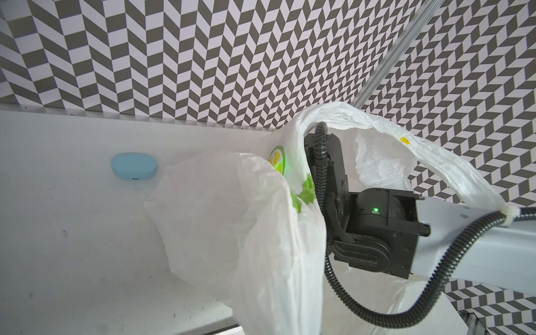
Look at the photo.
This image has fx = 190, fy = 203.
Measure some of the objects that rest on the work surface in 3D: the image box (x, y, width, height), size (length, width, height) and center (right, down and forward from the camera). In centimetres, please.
1. light blue case: [111, 152, 46, 28], [5.9, 4.5, 1.7], [-22.9, 0.2, 33.9] cm

